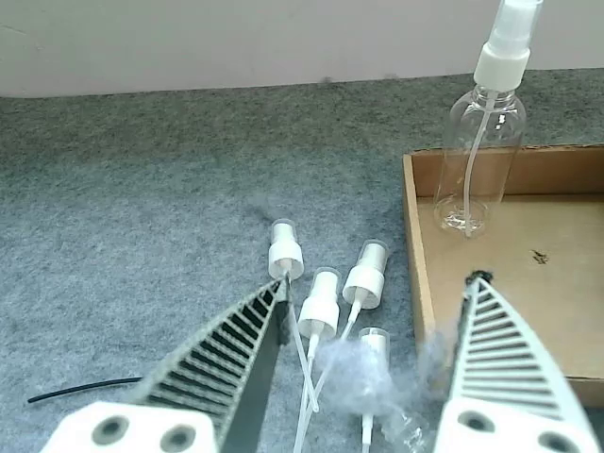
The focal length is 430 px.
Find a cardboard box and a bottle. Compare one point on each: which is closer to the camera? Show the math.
Cardboard box: pixel (542, 243), depth ≈ 27.6 cm
Bottle: pixel (487, 118), depth ≈ 22.7 cm
Depths: 22.7 < 27.6
Closer to the camera: bottle
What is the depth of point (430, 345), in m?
0.198
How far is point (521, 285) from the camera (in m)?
0.258
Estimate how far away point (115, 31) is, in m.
0.414
